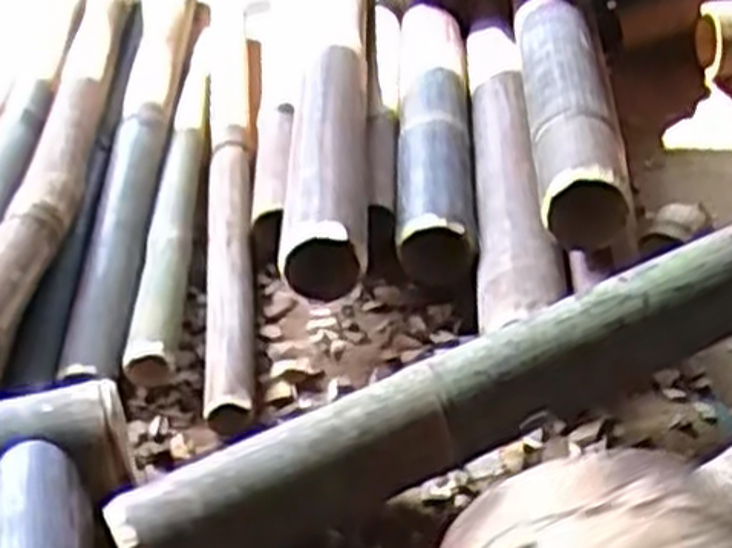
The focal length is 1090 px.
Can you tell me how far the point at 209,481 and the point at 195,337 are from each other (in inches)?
8.88

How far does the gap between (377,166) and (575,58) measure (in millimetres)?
193

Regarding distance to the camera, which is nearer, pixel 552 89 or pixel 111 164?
pixel 552 89

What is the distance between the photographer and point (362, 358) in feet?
2.671

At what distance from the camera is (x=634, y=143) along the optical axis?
1.042 m

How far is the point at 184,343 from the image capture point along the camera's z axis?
0.832 m

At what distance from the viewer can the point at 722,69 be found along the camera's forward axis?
1.115 m

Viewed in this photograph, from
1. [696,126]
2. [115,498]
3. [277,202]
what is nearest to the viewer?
[115,498]

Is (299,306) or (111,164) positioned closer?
(299,306)

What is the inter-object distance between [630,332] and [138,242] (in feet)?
1.286

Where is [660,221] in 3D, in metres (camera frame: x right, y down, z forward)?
(0.243, -0.044, 0.886)

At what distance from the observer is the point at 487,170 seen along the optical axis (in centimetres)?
89.4

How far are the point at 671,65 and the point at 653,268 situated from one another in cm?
48.1

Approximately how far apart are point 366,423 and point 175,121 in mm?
435

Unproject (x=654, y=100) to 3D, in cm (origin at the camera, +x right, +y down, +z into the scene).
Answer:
(29.6, -17.8, 110.2)

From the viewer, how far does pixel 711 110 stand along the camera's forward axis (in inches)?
43.59

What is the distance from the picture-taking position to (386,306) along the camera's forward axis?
2.868ft

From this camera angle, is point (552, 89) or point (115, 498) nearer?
point (115, 498)

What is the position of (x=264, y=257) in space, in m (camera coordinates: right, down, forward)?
(-0.081, -0.013, 0.872)

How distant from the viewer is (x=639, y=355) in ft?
2.314

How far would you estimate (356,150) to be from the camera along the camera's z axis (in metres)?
0.939

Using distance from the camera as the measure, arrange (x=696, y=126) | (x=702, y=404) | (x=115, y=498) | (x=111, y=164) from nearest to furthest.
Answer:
(x=115, y=498) < (x=702, y=404) < (x=111, y=164) < (x=696, y=126)

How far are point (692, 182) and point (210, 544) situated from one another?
1.941 feet
